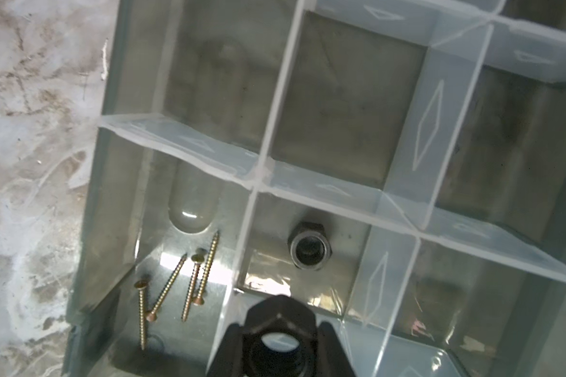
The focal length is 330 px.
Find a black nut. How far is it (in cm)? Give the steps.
Pixel: (282, 371)
Endpoints: (244, 343), (316, 343)
Size in pixels = 316 - 244 = 72 px
True size ~ 1.9 cm
Depth = focal length * true size / size in pixels = 330 * 1.9 / 72 = 8.7 cm
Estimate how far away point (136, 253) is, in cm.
18.5
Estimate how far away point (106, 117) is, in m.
0.120
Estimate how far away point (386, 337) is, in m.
0.126
